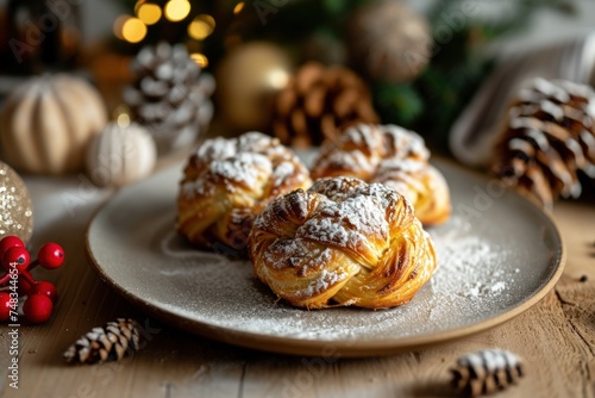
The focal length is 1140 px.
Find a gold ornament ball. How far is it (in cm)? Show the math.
Location: (251, 84)
Edges: (233, 128), (267, 42)
Span in the image = sqrt((267 - 233)^2 + (128 - 42)^2) = 92 px
Physical span: about 6.7 cm
Depth = focal length * physical span / span in the image = 1140 * 6.7 / 92 = 83.0 cm
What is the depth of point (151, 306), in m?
0.56
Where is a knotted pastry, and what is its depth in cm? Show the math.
Location: (343, 247)
Edges: (250, 240), (433, 252)
Span in the image = sqrt((433 - 250)^2 + (252 - 240)^2) = 183 px
Physical span: about 9.1 cm
Depth = focal length * physical span / span in the image = 1140 * 9.1 / 183 = 56.7 cm
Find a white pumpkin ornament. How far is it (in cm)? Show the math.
Location: (120, 155)
Edges: (87, 173), (152, 138)
Span in the image = sqrt((152 - 87)^2 + (173 - 138)^2) = 74 px
Physical span: about 4.9 cm
Depth = focal length * physical span / span in the image = 1140 * 4.9 / 74 = 75.5 cm
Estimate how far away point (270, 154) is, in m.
0.65
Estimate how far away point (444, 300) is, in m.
0.58
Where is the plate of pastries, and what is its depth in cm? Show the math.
Location: (326, 246)
Edges: (87, 238), (562, 253)
Span in the image = sqrt((562 - 87)^2 + (253 - 238)^2) = 475 px
Physical span: about 24.8 cm
Depth = focal length * physical span / span in the image = 1140 * 24.8 / 475 = 59.5 cm
